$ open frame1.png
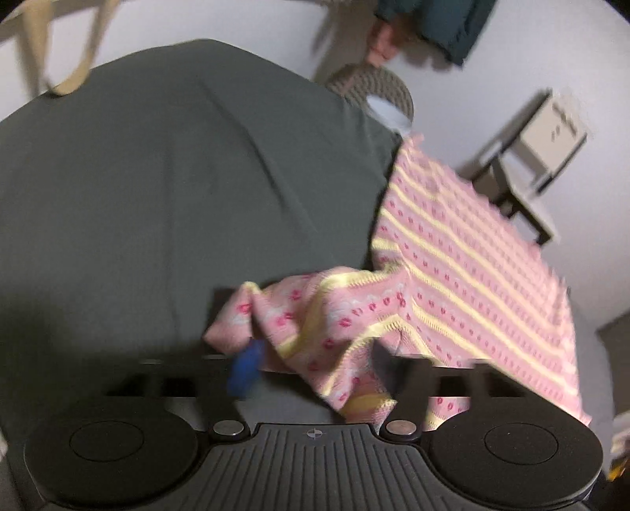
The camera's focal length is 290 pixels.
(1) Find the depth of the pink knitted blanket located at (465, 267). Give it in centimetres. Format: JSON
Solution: {"answer_cm": 34.7}
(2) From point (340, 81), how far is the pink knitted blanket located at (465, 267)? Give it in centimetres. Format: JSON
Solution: {"answer_cm": 129.0}
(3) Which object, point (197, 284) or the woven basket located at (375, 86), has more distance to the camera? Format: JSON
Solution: {"answer": "woven basket located at (375, 86)"}
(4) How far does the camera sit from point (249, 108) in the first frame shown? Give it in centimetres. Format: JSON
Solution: {"answer_cm": 33.6}
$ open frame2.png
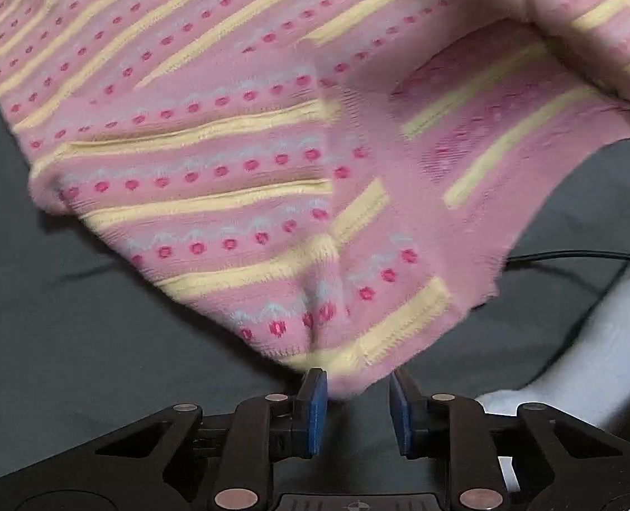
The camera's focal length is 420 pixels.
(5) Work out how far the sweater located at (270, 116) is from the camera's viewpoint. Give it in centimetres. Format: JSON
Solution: {"answer_cm": 23.2}
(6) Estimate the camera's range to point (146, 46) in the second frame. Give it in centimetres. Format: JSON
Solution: {"answer_cm": 24.3}
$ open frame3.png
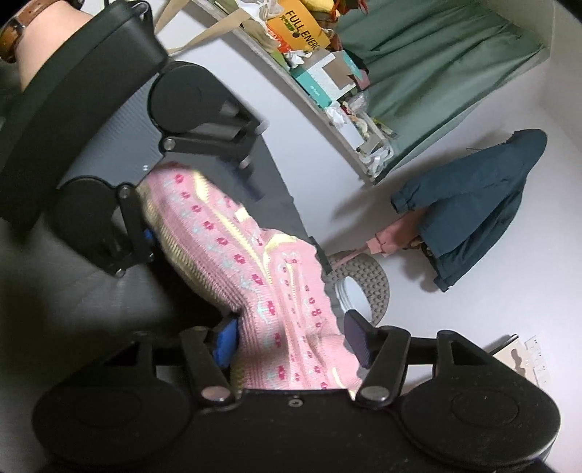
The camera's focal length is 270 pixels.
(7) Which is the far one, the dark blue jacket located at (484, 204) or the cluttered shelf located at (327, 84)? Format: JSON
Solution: {"answer": "dark blue jacket"}
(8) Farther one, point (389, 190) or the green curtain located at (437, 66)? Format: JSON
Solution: {"answer": "point (389, 190)"}
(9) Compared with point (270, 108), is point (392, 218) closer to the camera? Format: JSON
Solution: {"answer": false}
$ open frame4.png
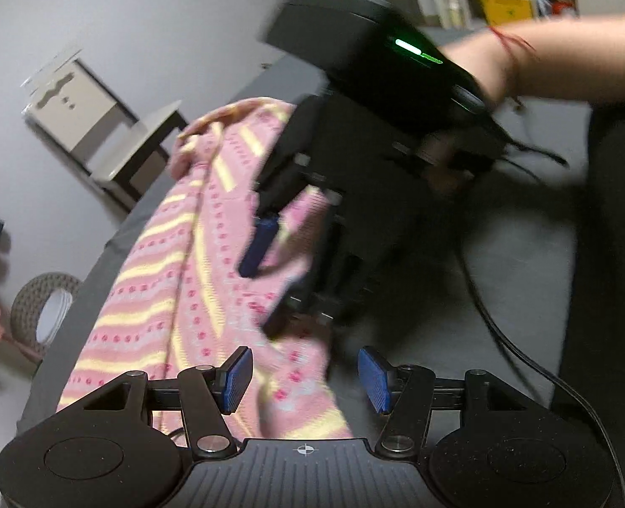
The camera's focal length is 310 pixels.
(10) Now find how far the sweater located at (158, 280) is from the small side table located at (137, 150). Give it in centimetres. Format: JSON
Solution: {"answer_cm": 100.9}
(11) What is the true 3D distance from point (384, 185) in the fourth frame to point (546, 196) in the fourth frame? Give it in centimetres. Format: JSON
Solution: {"answer_cm": 18.3}
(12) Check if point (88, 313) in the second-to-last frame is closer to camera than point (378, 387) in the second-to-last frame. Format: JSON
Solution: {"answer": false}
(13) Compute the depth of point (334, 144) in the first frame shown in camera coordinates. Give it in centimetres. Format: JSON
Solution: {"answer_cm": 37.2}
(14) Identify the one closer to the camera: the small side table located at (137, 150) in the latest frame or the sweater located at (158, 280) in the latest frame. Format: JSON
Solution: {"answer": "sweater"}
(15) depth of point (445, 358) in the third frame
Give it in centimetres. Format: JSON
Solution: {"answer_cm": 6.8}
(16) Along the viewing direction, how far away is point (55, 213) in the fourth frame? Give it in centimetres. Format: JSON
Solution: {"answer_cm": 120.5}
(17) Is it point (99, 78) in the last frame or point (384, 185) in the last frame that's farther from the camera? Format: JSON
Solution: {"answer": "point (99, 78) in the last frame"}
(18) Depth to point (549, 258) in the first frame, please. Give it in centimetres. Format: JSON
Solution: {"answer_cm": 155.0}
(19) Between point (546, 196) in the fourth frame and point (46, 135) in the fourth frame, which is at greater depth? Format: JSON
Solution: {"answer": "point (46, 135) in the fourth frame"}
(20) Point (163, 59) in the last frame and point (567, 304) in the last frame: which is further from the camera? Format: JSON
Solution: {"answer": "point (163, 59) in the last frame"}
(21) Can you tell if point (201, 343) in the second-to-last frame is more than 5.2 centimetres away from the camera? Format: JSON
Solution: {"answer": true}
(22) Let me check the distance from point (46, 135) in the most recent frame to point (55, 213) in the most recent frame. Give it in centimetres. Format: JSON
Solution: {"answer_cm": 39.9}
